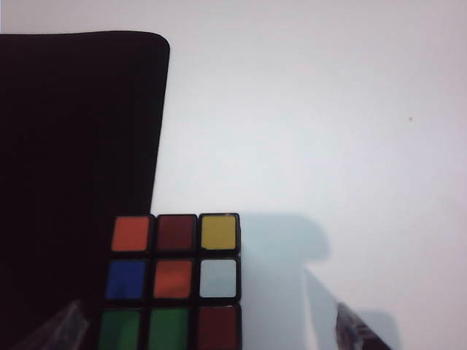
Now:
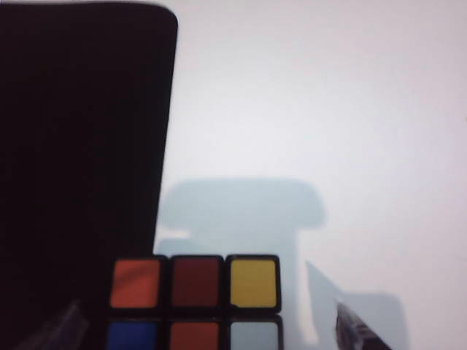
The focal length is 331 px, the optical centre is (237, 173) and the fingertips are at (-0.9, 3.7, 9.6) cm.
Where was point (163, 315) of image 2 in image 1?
[150, 256]
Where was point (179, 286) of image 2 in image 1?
[163, 236]
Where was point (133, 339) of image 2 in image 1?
[128, 273]
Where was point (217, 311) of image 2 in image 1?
[191, 252]
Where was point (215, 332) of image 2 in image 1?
[189, 267]
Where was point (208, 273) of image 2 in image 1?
[185, 226]
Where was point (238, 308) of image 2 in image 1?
[206, 250]
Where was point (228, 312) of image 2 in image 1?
[200, 252]
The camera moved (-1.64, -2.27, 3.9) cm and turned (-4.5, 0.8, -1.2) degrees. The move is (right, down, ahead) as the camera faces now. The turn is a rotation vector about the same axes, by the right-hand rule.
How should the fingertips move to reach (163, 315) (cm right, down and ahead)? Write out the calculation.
In image 1: (150, 256)
Lens distortion: small
With the camera's turn undone = (150, 256) rotated by (4.5, -0.8, 1.2) degrees = (145, 227)
Shift in y = 227 - 315 = -88 px
Pixels from centre = 227 - 173 = 54 px
Depth = (focal length * move down - pixels from centre * move ahead) / shift = (331 * (-2.27) - 54 * 3.9) / (-88) = (-751.37 - 210.6) / (-88) = -961.97 / (-88) = 10.9 cm
Right of the camera = (x - centre x) * depth / focal length = (163 - 237) * 10.9 / 331 = -2.4 cm
Down from the camera = (y - centre y) * depth / focal length = (315 - 173) * 10.9 / 331 = 4.7 cm
Offset = (right, down, depth) - fingertips = (-2.4, 4.7, 10.9) - (-0.9, 3.7, 9.6) = (-1.5, 1.0, 1.3) cm
Between the fingers? maybe
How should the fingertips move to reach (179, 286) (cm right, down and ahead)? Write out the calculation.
In image 1: (163, 236)
Lens distortion: small
With the camera's turn undone = (163, 236) rotated by (4.5, -0.8, 1.2) degrees = (158, 208)
Shift in y = 208 - 286 = -78 px
Pixels from centre = 208 - 173 = 35 px
Depth = (focal length * move down - pixels from centre * move ahead) / shift = (331 * (-2.27) - 35 * 3.9) / (-78) = (-751.37 - 136.5) / (-78) = -887.87 / (-78) = 11.4 cm
Right of the camera = (x - centre x) * depth / focal length = (179 - 237) * 11.4 / 331 = -2.0 cm
Down from the camera = (y - centre y) * depth / focal length = (286 - 173) * 11.4 / 331 = 3.9 cm
Offset = (right, down, depth) - fingertips = (-2.0, 3.9, 11.4) - (-0.9, 3.7, 9.6) = (-1.1, 0.2, 1.8) cm
Between the fingers? maybe
